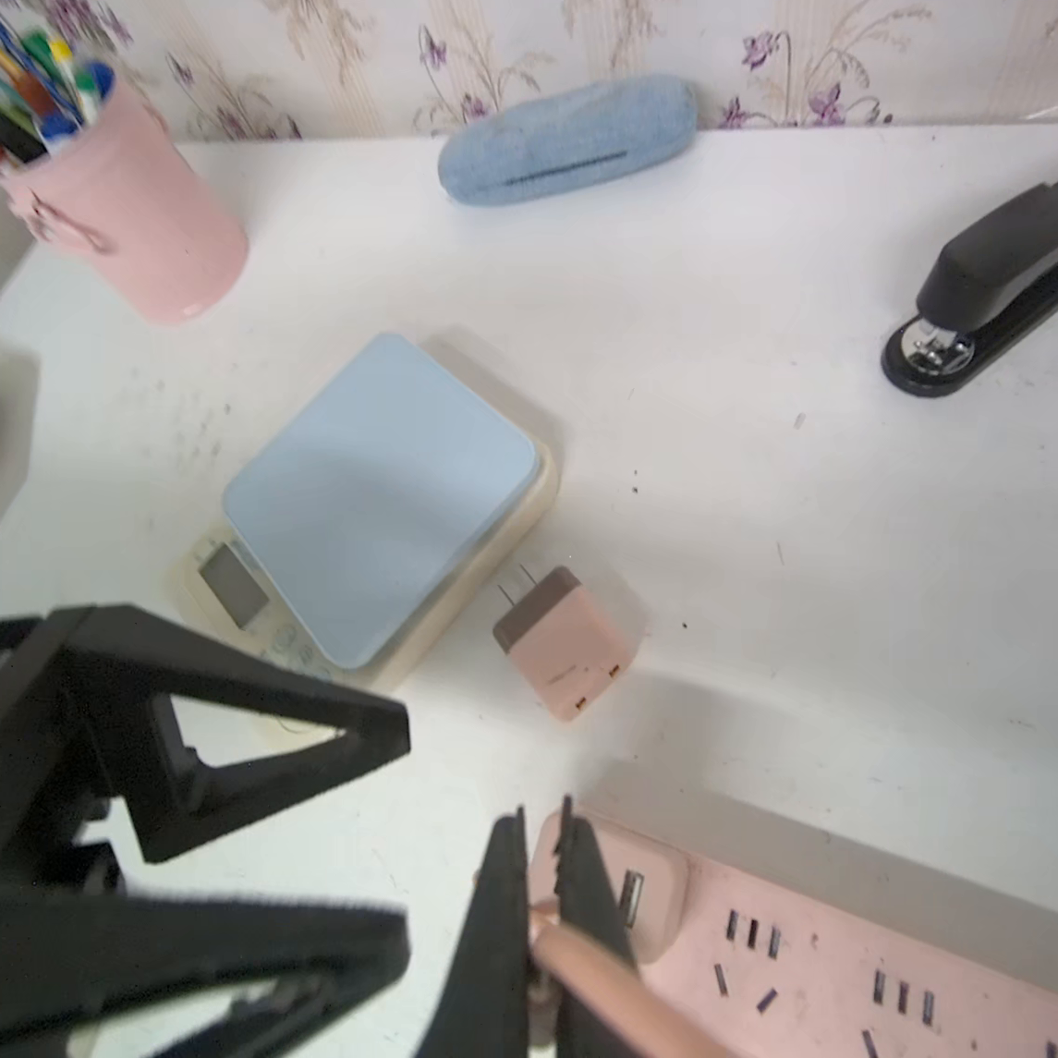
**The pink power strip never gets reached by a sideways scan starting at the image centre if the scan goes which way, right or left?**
Left.

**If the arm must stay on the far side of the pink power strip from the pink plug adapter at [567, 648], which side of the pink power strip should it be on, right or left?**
Right.

